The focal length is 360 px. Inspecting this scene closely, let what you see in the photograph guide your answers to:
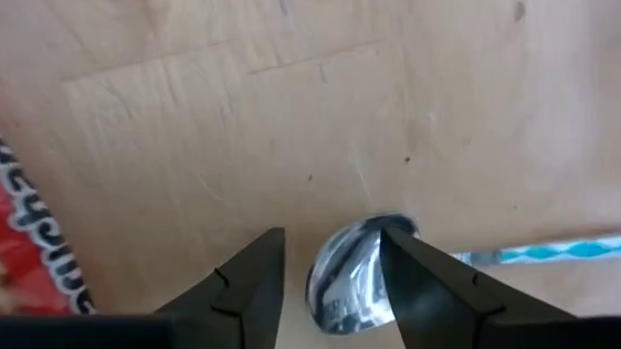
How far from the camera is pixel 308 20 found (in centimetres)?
10.8

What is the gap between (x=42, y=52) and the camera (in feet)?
0.272

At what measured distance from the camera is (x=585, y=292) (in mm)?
172

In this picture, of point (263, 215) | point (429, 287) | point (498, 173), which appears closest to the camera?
point (429, 287)

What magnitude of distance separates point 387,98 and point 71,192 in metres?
0.097

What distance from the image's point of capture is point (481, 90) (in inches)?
5.37

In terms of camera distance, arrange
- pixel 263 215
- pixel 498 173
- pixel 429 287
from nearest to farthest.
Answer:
pixel 429 287 → pixel 263 215 → pixel 498 173

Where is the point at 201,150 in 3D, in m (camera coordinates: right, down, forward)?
(-0.031, -0.007, 0.099)

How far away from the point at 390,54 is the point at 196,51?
0.063m

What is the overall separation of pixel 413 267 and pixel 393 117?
58 millimetres

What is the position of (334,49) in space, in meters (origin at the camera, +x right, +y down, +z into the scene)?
(0.007, -0.039, 0.112)

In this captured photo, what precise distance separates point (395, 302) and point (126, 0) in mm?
104

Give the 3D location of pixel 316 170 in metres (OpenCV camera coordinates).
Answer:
(0.002, -0.001, 0.113)

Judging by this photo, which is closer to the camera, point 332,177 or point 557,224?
point 332,177

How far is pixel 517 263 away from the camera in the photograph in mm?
149

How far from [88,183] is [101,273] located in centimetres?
2.4

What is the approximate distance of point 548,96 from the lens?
151 millimetres

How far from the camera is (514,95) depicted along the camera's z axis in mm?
143

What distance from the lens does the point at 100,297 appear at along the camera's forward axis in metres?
0.092

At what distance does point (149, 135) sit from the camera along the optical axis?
0.307 ft

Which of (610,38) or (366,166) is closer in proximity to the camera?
(366,166)

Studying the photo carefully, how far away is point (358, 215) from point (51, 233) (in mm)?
88

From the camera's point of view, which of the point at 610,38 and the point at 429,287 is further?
the point at 610,38
